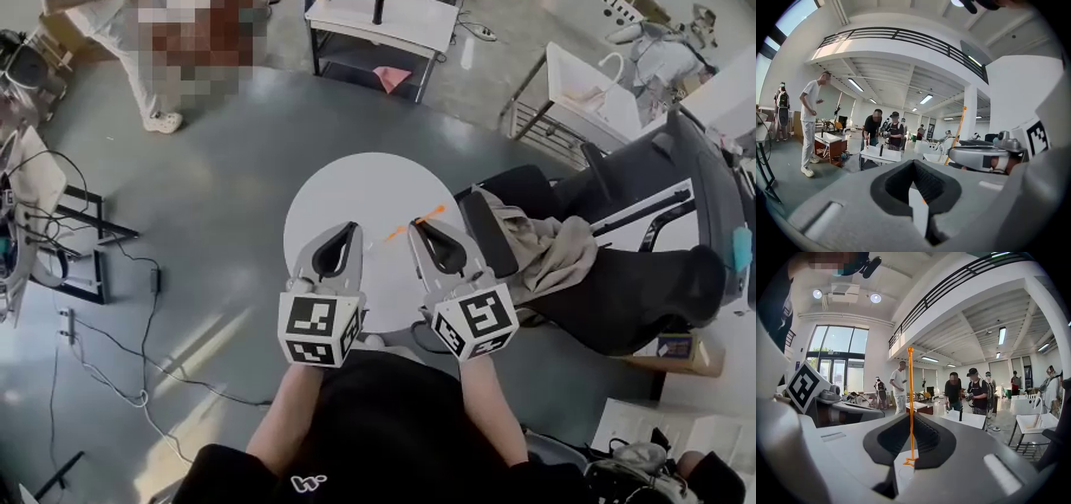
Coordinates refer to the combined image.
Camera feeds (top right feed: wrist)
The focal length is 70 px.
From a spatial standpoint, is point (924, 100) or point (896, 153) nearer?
point (896, 153)

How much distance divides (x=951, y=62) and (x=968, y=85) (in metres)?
0.691

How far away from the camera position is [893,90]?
3314 millimetres

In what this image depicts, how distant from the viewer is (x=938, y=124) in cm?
471.6

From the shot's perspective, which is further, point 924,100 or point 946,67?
point 924,100

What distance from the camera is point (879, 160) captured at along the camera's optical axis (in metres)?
1.105

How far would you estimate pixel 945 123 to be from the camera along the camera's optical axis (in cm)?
478.4

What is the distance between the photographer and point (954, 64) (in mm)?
1277

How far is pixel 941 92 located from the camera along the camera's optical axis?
8.578 feet

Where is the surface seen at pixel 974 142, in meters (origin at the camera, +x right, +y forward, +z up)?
(0.825, 0.815, -0.228)

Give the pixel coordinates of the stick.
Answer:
[962, 116]

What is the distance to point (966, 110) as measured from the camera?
150.1 cm

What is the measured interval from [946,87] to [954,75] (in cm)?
93.7

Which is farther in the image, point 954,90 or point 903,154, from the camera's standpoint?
point 903,154

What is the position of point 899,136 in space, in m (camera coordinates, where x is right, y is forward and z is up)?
(-0.349, 1.804, -0.274)

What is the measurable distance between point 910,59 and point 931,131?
4.056 m

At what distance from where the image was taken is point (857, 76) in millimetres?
1941

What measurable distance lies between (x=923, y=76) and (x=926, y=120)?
3.000 m
